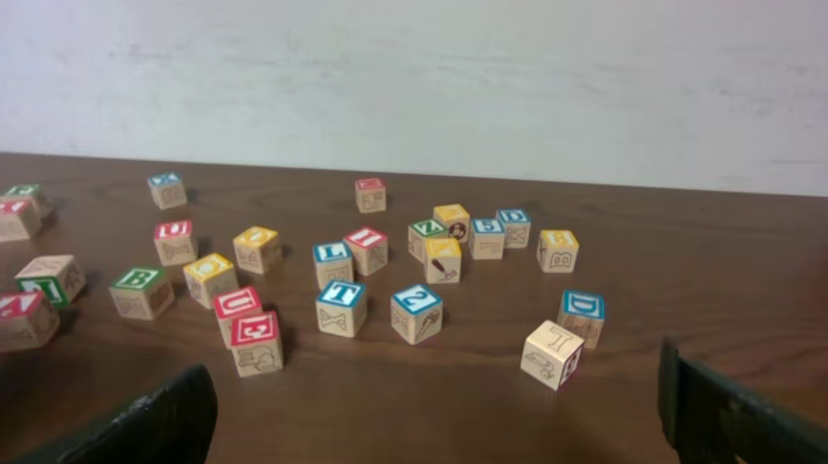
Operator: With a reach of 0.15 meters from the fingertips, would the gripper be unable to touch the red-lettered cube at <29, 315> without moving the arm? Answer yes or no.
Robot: Yes
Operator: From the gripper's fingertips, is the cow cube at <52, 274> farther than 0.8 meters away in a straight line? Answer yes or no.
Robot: No
